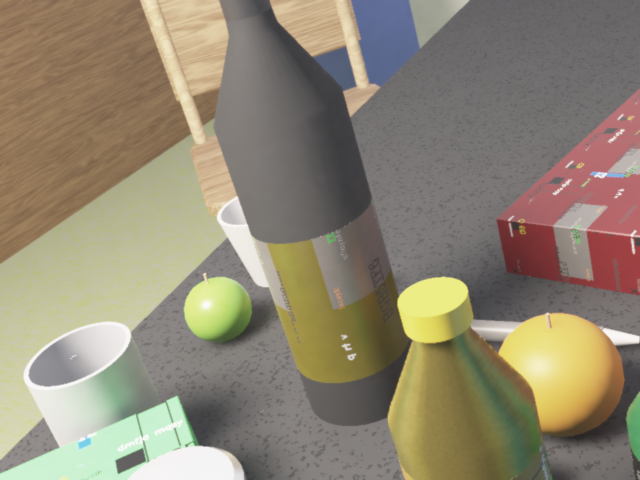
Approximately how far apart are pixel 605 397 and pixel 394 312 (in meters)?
0.15

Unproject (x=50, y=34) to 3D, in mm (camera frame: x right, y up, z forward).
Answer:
(-949, 724, 2943)

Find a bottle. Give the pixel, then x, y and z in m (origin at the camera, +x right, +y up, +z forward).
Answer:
(460, 397), at (0.059, -0.066, 0.352)

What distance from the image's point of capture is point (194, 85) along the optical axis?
70.06 inches

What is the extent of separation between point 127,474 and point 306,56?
0.918 ft

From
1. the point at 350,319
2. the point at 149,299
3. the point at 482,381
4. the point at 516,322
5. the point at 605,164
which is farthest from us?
the point at 149,299

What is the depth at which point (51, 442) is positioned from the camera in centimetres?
69.6

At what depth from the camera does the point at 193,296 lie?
743mm

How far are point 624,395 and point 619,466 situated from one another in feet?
0.22

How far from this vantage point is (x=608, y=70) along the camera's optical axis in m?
1.10

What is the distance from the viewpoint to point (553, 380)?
1.650 ft

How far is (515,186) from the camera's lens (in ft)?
2.88

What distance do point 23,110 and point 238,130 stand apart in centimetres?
256.8

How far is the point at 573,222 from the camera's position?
0.67 metres

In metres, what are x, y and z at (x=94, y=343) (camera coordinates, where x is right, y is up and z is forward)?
(-0.167, -0.077, 0.620)

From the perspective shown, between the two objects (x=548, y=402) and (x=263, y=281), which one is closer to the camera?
(x=548, y=402)

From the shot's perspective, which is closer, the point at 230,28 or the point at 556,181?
the point at 230,28

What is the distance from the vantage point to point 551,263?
0.69 metres
